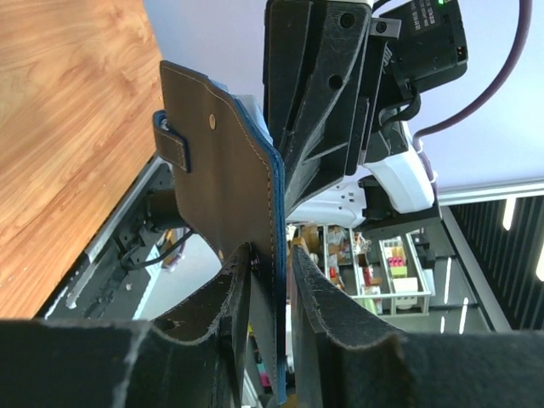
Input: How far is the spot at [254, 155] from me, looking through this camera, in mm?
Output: 127 millimeters, roughly.
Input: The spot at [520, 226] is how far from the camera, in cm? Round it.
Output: 357 centimeters or so.
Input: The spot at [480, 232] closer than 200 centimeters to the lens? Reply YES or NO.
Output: NO
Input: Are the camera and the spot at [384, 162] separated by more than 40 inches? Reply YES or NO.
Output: NO
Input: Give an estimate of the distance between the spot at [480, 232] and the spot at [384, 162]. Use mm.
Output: I'd say 4458 millimeters.
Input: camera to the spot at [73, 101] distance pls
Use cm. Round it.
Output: Maybe 43 centimeters.
